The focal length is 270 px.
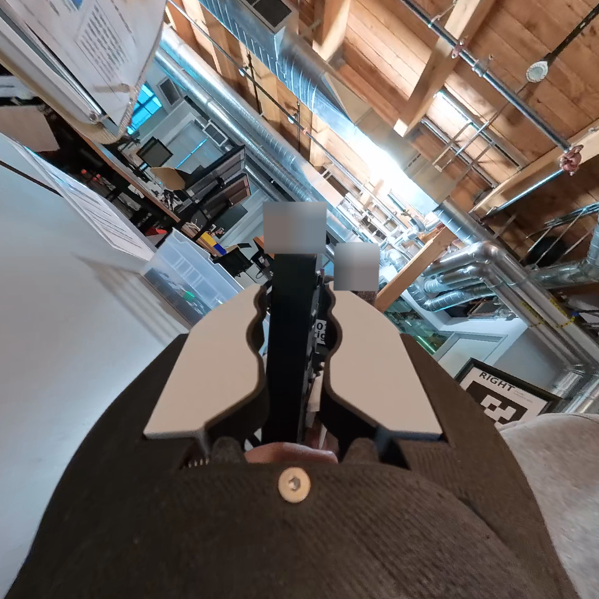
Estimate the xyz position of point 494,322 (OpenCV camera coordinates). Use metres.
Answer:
(2.486, 0.304, 3.384)

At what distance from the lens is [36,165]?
0.496 meters

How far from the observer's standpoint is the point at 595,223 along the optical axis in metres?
2.465

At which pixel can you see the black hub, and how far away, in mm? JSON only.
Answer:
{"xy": [290, 330], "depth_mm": 135}

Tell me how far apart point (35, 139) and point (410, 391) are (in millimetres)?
2973

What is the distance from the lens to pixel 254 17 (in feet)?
8.384

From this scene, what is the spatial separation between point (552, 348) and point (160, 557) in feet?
11.759

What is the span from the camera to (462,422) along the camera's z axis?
2.56 inches

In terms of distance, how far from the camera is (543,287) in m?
2.349

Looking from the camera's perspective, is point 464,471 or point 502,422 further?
point 502,422

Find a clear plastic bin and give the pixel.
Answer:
(187, 279)

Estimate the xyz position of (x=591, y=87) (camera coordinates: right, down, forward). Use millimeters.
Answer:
(2054, -1484, 1900)

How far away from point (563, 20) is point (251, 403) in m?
3.074

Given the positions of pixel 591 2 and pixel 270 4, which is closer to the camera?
pixel 591 2

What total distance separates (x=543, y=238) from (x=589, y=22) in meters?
1.790

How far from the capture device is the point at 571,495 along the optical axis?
8.92 inches

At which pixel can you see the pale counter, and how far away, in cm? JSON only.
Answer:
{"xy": [51, 330], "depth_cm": 20.7}

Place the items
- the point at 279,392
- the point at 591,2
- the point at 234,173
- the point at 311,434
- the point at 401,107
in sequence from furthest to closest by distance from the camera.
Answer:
the point at 401,107 → the point at 591,2 → the point at 234,173 → the point at 311,434 → the point at 279,392

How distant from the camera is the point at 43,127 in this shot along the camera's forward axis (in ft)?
6.420

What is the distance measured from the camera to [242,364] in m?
0.081
